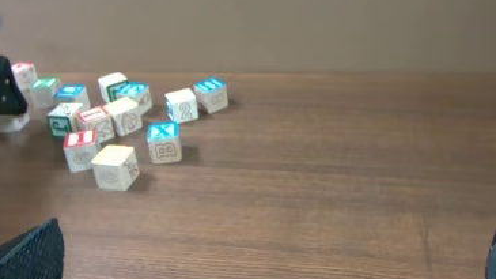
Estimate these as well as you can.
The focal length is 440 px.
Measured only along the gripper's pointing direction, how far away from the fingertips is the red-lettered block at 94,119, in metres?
about 0.344 metres
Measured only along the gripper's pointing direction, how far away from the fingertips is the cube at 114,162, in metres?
about 0.262 metres
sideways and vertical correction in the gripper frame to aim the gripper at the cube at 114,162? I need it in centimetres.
left: 14.8 centimetres, then down: 15.8 centimetres
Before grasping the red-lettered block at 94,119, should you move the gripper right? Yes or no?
no
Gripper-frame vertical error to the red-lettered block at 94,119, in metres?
down: 0.159 metres
